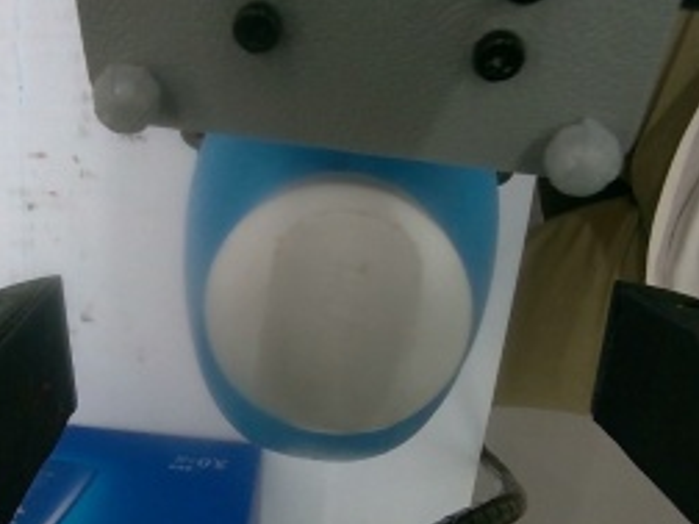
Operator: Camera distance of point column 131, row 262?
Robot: 354 mm
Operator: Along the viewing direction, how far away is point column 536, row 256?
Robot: 498 mm
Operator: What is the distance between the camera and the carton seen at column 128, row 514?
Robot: 304 mm
